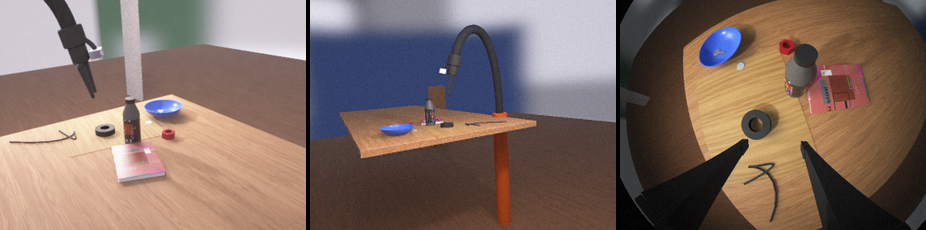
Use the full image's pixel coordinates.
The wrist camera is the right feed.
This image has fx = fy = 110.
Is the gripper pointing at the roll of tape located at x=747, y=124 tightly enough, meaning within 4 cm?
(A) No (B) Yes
(A)

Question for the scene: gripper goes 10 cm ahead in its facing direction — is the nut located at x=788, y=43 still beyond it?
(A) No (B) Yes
(B)

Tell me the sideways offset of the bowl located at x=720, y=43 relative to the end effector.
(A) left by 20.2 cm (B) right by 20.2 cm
(A)

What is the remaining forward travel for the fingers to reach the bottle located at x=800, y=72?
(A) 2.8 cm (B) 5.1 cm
(B)

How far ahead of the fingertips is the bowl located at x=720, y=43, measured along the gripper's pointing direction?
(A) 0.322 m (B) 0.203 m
(B)

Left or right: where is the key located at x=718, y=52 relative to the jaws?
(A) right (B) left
(B)

